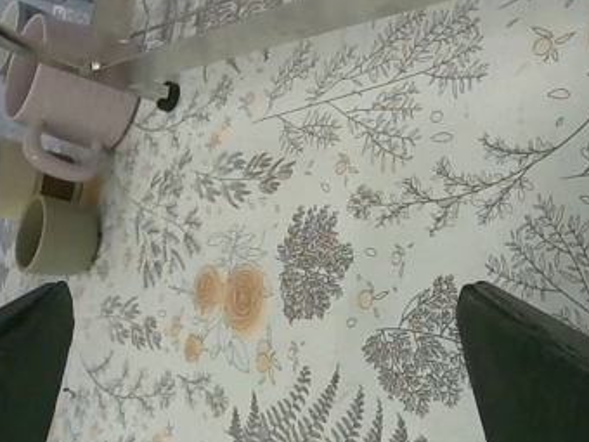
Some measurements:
Point (208, 129) closer than 87 cm to the lens? Yes or no?
Answer: yes
How far is point (269, 434) to point (208, 129) (centimetres)? Use a full sentence.
Answer: Point (269, 434) and point (208, 129) sit about 21 cm from each other.
Please identify which of point (518, 115) and point (314, 266) is nearest the camera. Use a full sentence.
Answer: Between point (518, 115) and point (314, 266), the lens is nearest to point (518, 115).
Give the depth of point (305, 94) relative to the camera. (Unit: centimetres) Use a full sentence.
Answer: The range from the camera to point (305, 94) is 39 cm.
I'd like the distance from the camera to point (453, 66). (Unit: centimetres) Use a full sentence.
Answer: Along the camera's viewing axis, point (453, 66) is 31 cm out.
Tell me how far into the scene point (494, 63) sits, measured from the camera. (Unit: centimetres) Use a full sentence.
Answer: From where the picture was taken, point (494, 63) is about 29 cm away.
the depth at point (269, 434) (centimetres)? Use a full sentence.
Answer: In camera coordinates, point (269, 434) has a depth of 36 cm.
